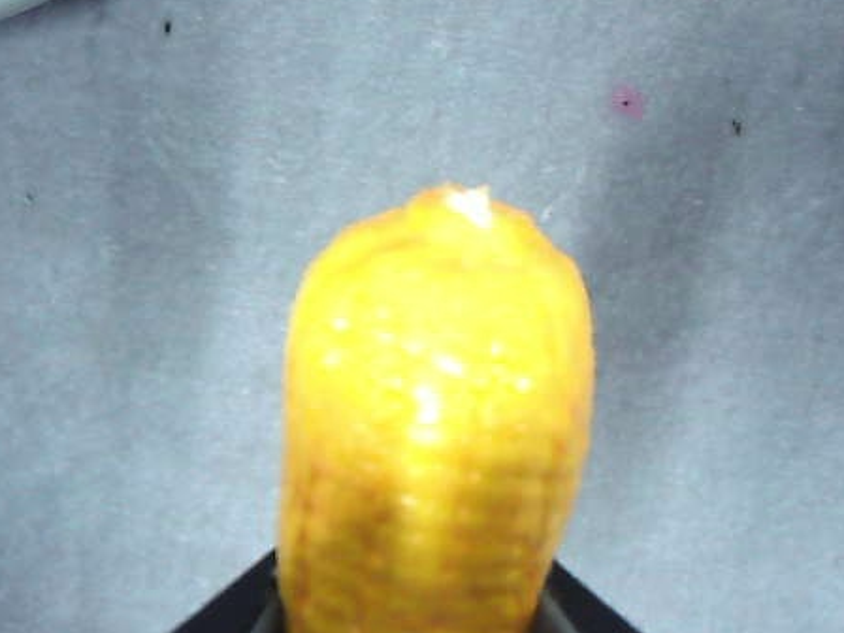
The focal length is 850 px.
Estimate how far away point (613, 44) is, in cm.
28.6
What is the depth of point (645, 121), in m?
0.286
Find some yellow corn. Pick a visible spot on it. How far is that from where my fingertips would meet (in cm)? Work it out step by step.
Where the fingertips would meet: pixel (423, 610), depth ≈ 12.3 cm
Yellow corn: pixel (441, 360), depth ≈ 9.3 cm
Forward = object depth − fingertip depth = 9.3 − 12.3 = -3.0 cm
Right of the fingertips ≈ 0.2 cm
Down from the fingertips ≈ -3.5 cm
Straight-line distance = √(forward² + right² + down²) = √((-3.0)² + 0.2² + (-3.5)²) = 4.6 cm
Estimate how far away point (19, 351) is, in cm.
30.2
